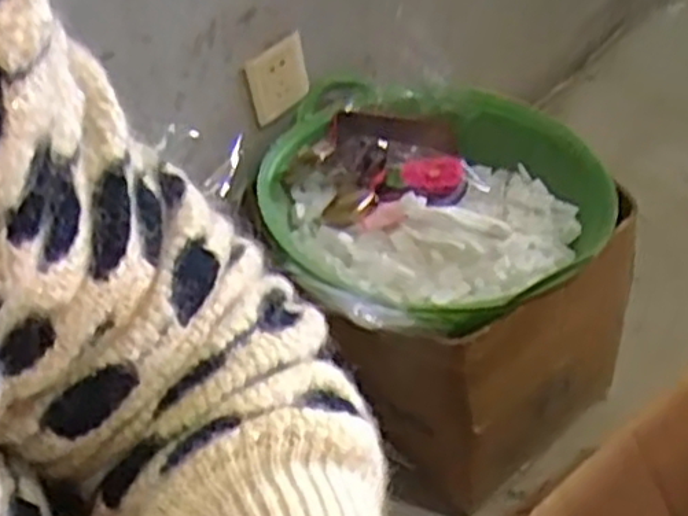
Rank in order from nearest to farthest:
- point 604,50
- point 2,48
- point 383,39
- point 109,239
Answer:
point 2,48 → point 109,239 → point 383,39 → point 604,50

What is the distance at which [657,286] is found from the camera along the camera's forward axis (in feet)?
4.02

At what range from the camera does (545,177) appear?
1.07 metres

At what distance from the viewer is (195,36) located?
0.94 metres

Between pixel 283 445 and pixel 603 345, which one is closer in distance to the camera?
pixel 283 445

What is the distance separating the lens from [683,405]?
79.6 centimetres

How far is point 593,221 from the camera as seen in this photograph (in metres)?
1.00

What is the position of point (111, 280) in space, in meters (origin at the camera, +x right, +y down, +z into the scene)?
(-0.067, 0.007, 0.256)

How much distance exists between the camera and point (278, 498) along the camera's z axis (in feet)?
0.85

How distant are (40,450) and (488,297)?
66.9cm

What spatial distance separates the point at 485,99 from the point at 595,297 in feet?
0.99

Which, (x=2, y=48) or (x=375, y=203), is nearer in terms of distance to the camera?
(x=2, y=48)

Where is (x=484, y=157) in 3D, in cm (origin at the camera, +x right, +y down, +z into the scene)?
(17.6, -12.7, 111.4)

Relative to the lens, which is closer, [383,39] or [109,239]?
[109,239]

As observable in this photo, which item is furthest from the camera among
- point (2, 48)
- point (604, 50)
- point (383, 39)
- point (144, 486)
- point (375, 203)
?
point (604, 50)

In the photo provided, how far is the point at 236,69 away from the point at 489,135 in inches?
12.69

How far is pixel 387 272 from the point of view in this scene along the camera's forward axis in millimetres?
923

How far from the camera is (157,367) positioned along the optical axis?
0.28 m

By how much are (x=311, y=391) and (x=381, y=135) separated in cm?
77.0

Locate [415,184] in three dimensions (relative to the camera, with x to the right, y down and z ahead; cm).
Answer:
(8.4, -8.6, 103.9)

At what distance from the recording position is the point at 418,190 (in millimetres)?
1029

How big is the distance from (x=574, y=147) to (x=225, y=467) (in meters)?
0.87

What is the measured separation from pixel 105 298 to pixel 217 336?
0.05 meters
